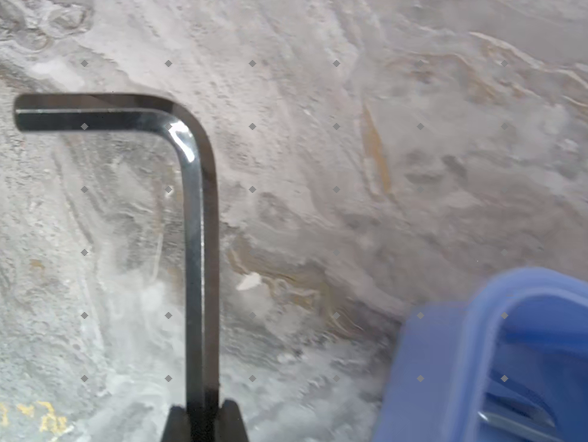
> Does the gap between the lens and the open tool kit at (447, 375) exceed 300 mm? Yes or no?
no
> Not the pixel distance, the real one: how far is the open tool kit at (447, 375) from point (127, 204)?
159 mm
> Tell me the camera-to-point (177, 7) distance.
232 mm
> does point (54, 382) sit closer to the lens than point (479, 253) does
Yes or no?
yes
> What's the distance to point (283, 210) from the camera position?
221 mm
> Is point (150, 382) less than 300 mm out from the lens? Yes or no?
yes
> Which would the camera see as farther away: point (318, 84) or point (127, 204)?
point (318, 84)
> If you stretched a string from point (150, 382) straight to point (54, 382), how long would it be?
49 mm
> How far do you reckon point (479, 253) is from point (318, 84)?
117 mm
